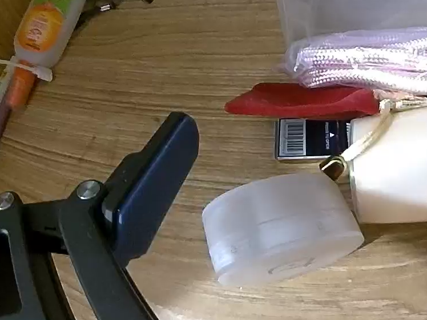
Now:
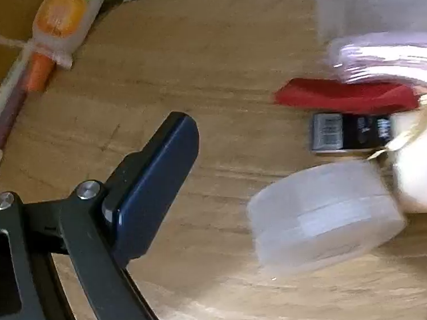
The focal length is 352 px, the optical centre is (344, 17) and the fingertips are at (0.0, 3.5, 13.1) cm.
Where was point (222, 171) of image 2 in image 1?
[190, 180]
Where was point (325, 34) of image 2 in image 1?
[291, 36]
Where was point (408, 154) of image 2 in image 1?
[363, 164]
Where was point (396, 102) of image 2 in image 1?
[352, 108]
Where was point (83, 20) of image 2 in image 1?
[60, 33]
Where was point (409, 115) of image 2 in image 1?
[367, 121]
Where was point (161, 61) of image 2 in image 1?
[135, 70]
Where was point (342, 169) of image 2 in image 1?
[292, 181]
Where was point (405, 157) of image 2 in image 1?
[360, 166]
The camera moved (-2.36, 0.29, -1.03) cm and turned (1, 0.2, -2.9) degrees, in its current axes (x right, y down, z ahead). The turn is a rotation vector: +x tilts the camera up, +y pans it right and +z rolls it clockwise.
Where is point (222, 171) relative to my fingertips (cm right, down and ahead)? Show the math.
Match in image 1: (190, 180)
Lens distortion: too large to triangulate
Depth ≈ 18.4 cm
Right of the camera ≈ -7.2 cm
Down from the camera ≈ 9.1 cm
From the fingertips = (right, down, depth) − fingertips = (-7.2, 9.1, 18.4) − (0.0, 3.5, 13.1) = (-7.2, 5.6, 5.3) cm
Would closing now pinch that exact spot? no
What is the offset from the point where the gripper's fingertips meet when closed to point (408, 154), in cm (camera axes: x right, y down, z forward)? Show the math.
Match in image 1: (363, 164)
Lens distortion: significant, but it mostly cancels in the depth
Without the rotation = (363, 164) rotated by (-1, -0.2, 2.9) degrees = (354, 172)
Disparity in x = 354 − 408 = -54 px
Pixels from centre = 354 − 344 = 10 px
Depth = (focal length × move right − pixels from centre × move ahead) / disparity = (352 × (-2.36) − 10 × (-1.03)) / (-54) = (-830.72 − (-10.3)) / (-54) = -820.42 / (-54) = 15.2 cm
Right of the camera ≈ 2.9 cm
Down from the camera ≈ 6.4 cm
From the fingertips = (right, down, depth) − fingertips = (2.9, 6.4, 15.2) − (0.0, 3.5, 13.1) = (2.9, 2.9, 2.1) cm
Would closing now pinch that exact spot? no
